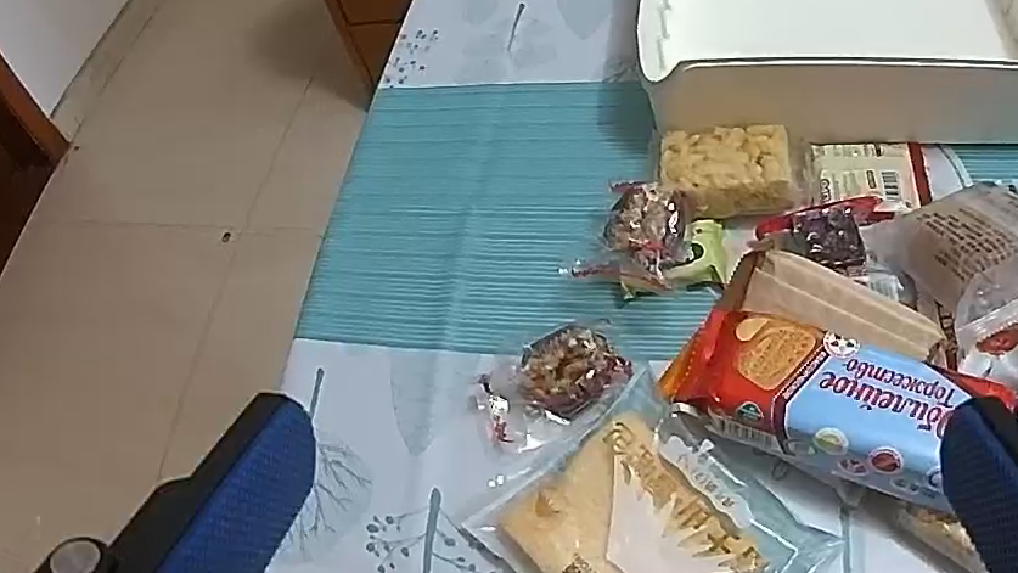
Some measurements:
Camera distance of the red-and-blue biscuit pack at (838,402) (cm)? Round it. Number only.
32
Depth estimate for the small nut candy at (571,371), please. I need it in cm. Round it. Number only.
39
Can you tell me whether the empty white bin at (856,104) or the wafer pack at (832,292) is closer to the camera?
wafer pack
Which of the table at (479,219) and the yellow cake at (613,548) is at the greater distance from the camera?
table
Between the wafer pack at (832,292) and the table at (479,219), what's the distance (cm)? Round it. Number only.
23
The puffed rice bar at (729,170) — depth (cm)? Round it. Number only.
44
